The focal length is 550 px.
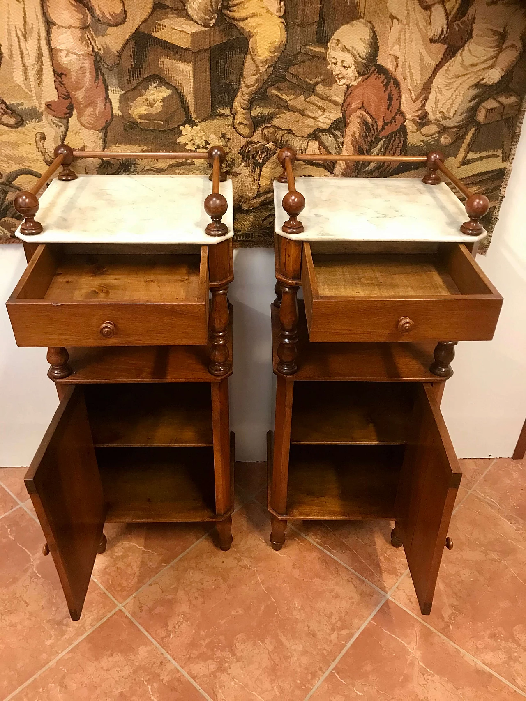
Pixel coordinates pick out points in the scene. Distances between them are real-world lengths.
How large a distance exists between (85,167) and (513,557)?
5.14 ft

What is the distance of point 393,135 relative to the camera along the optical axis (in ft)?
4.23

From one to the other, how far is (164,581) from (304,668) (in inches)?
17.0

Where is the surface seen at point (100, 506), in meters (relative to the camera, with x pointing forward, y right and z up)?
(1.37, -0.41, -0.39)

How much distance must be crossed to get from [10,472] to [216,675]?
980 millimetres

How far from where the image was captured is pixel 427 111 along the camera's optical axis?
1261mm

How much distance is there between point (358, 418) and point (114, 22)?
1063 millimetres

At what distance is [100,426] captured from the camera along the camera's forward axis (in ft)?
4.59

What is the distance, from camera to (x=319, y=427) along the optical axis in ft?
4.58

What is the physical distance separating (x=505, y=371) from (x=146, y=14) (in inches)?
54.2

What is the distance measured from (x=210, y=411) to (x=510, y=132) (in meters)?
1.00

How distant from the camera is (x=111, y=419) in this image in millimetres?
1426

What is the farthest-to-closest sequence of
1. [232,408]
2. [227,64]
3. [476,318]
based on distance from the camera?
[232,408] > [227,64] > [476,318]

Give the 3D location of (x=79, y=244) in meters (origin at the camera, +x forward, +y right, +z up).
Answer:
(1.30, -0.43, 0.25)

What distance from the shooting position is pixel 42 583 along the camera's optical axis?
1.49 meters

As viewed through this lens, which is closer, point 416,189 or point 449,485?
point 449,485

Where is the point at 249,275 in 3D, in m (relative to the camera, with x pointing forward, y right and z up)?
(1.50, -0.04, 0.20)

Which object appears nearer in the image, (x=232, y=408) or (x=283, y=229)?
(x=283, y=229)

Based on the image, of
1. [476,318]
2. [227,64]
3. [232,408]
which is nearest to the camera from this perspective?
[476,318]

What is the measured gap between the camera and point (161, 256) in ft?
4.28

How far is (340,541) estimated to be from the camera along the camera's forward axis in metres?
1.61

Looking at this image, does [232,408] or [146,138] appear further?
[232,408]

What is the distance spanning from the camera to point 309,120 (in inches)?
50.0
